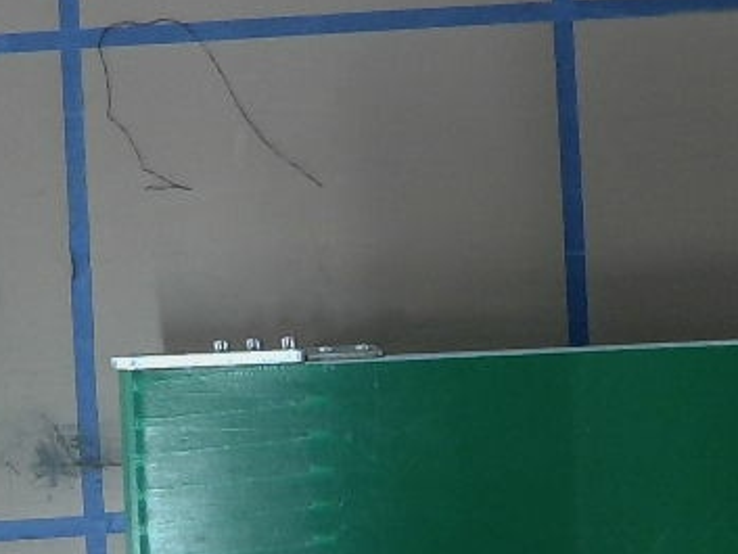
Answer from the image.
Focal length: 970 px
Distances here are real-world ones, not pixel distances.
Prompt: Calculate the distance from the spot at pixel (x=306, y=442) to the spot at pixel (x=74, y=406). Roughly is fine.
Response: 133 mm

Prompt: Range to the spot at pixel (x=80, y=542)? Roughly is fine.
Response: 463 mm

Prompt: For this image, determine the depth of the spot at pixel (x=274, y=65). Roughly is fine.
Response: 481 mm

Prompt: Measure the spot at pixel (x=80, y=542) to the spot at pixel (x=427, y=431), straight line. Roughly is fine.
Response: 187 mm

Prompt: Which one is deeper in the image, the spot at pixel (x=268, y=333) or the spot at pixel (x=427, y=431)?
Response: the spot at pixel (x=268, y=333)

